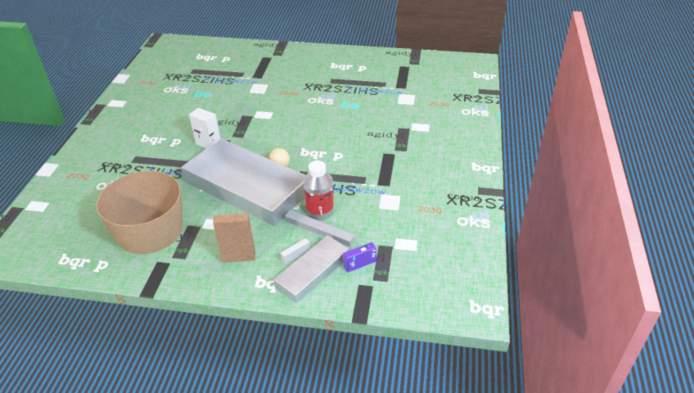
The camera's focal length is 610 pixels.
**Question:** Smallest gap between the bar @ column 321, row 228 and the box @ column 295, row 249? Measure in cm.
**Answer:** 3.6 cm

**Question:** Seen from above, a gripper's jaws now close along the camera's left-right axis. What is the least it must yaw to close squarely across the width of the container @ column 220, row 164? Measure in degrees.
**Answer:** 55 degrees

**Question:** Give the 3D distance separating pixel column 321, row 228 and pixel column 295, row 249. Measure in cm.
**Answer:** 7.1 cm

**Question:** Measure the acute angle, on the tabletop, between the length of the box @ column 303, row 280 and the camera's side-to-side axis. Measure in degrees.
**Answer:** 49 degrees

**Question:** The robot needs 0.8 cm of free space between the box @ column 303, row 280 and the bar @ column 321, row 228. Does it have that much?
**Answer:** Yes

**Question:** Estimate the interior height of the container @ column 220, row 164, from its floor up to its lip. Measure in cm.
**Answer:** 3.4 cm

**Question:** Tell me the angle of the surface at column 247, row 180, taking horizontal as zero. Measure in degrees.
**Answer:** 0 degrees

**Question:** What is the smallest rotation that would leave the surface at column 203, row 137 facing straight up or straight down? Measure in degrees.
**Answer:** 90 degrees

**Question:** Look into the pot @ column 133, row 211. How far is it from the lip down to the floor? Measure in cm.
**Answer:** 8.1 cm

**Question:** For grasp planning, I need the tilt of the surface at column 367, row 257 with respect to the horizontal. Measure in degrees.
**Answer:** 90 degrees

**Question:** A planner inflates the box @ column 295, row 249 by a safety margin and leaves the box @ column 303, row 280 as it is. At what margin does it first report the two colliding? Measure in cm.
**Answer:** 1.4 cm

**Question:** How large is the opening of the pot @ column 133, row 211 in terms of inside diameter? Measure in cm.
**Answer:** 14.2 cm

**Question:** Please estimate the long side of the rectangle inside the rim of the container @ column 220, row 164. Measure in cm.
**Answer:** 22.7 cm

